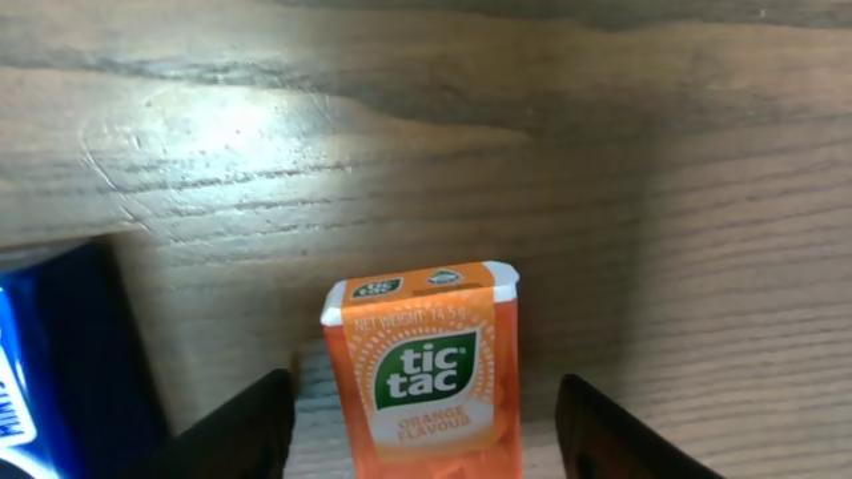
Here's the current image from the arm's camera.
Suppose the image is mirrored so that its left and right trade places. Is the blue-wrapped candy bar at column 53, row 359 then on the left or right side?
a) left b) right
b
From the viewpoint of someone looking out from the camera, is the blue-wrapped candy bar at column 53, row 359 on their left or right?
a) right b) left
b
